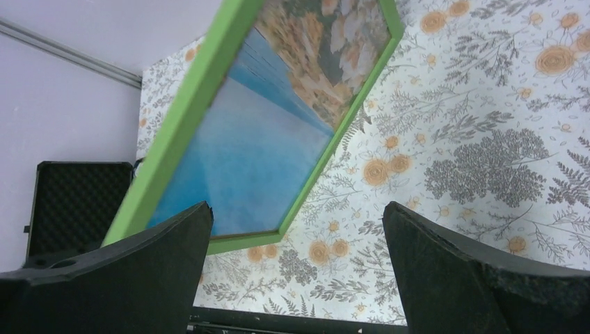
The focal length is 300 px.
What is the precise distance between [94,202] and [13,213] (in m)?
0.16

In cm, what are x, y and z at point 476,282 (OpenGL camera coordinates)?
(4.2, -2.6, -7.0)

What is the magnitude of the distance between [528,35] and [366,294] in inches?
17.52

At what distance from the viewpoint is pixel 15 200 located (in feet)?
2.31

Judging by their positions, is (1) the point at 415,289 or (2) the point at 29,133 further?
(2) the point at 29,133

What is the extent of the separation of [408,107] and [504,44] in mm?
155

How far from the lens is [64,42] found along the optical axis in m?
0.81

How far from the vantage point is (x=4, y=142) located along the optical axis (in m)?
0.71

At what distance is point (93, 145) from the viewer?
87.3cm

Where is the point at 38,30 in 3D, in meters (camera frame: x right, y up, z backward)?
(-0.666, 0.359, -0.766)

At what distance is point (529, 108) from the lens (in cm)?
40.1

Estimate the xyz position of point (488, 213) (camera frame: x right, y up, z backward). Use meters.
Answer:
(0.260, -0.059, -0.406)

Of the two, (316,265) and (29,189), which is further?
(29,189)

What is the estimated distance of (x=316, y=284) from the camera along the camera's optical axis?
0.52 metres

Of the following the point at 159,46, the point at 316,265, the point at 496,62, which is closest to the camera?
the point at 496,62

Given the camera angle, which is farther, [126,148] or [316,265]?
[126,148]

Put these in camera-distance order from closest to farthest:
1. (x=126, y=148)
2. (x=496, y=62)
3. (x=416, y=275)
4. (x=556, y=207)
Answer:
1. (x=416, y=275)
2. (x=556, y=207)
3. (x=496, y=62)
4. (x=126, y=148)

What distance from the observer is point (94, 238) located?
29.34 inches

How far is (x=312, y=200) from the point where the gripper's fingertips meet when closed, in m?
0.41

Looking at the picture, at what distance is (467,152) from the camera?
17.04 inches

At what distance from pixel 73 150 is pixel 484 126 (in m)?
0.97

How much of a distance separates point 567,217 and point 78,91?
44.23 inches

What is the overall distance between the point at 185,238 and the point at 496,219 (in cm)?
42.3

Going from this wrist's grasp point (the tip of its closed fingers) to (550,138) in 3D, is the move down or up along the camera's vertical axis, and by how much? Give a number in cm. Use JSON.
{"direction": "up", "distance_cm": 5.9}

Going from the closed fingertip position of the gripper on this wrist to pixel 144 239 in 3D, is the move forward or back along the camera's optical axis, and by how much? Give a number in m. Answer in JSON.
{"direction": "back", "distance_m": 0.056}

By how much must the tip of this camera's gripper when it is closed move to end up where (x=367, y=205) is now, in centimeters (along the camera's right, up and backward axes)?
(11.6, -4.0, -34.9)

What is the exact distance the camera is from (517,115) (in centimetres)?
40.7
